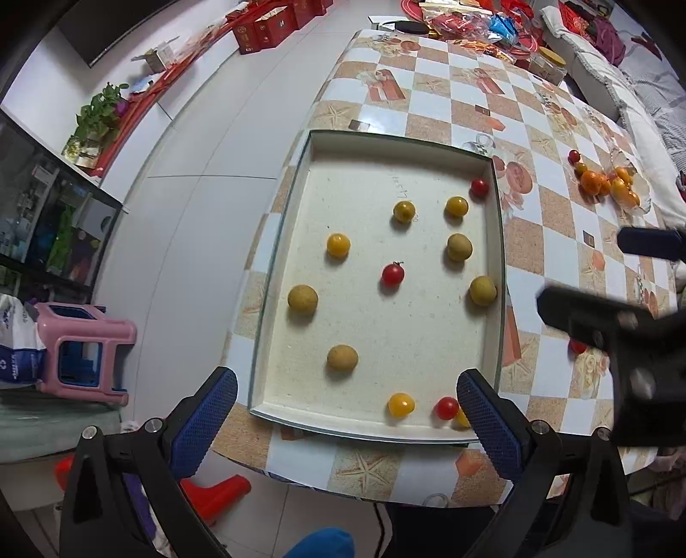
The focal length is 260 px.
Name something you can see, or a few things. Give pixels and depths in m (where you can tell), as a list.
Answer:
- shallow cream tray [497, 241]: 0.227 m
- pink stool [82, 348]

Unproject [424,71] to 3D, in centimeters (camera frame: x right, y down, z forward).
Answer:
(13.7, -38.5, 32.3)

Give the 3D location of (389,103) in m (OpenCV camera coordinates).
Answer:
(0.062, -0.269, 0.303)

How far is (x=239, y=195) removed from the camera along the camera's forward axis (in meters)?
0.942

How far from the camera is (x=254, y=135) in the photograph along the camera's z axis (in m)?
1.014

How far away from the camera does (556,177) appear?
0.265 meters

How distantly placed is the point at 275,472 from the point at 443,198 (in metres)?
0.336

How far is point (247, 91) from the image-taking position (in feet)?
3.648

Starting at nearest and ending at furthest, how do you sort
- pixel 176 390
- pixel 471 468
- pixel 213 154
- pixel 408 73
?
pixel 471 468
pixel 408 73
pixel 176 390
pixel 213 154

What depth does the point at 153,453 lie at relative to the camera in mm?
49

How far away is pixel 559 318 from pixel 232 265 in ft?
3.112

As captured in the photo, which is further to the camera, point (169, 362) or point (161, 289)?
point (161, 289)

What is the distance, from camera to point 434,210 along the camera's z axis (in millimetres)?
258

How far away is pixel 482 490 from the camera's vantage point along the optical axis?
0.638 ft

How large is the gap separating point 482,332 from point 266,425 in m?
0.228

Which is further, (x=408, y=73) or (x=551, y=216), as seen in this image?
(x=408, y=73)

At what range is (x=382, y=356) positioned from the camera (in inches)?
9.12

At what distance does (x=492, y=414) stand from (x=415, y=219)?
21.6 cm
